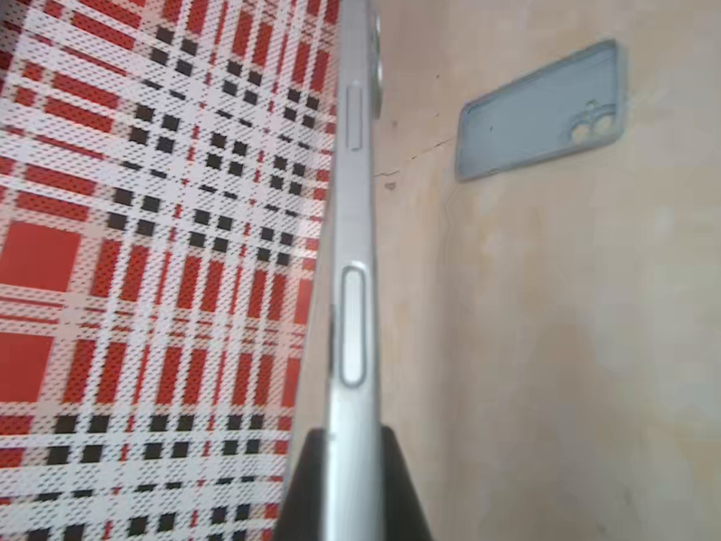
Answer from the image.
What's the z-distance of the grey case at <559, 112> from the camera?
approximately 31.9 cm
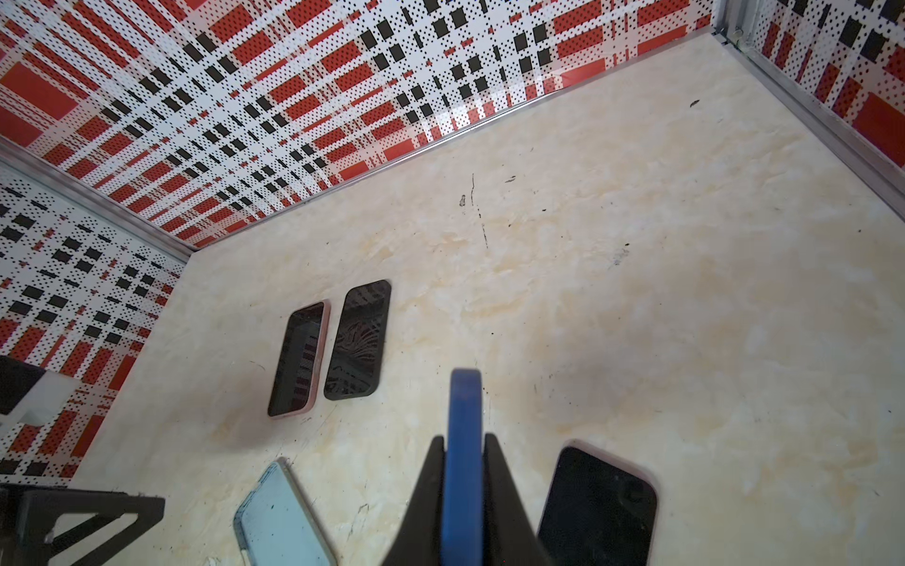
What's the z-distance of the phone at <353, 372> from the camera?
approximately 38.5 cm
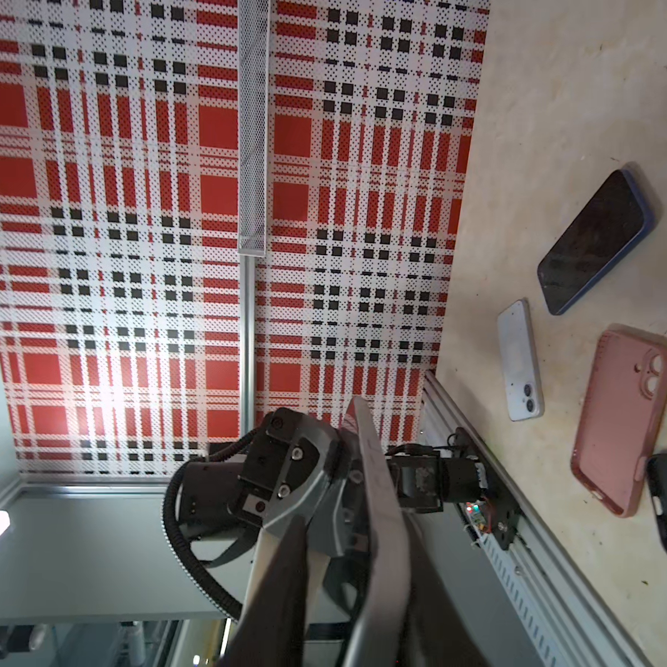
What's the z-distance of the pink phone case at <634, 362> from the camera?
approximately 33.4 cm
